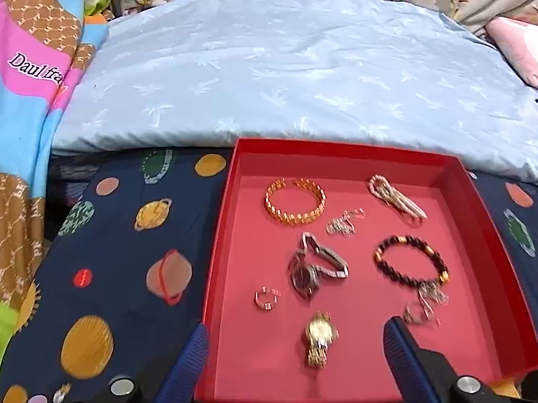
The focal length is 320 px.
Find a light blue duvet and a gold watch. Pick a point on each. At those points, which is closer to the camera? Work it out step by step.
Light blue duvet: at (304, 72), depth ≈ 43.8 cm
Gold watch: at (320, 337), depth ≈ 21.6 cm
Comparison: 21.6 < 43.8
Answer: gold watch
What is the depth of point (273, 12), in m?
0.673
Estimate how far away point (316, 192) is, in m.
0.322
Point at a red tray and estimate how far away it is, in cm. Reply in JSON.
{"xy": [492, 235], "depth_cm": 25.2}
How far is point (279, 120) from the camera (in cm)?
34.6
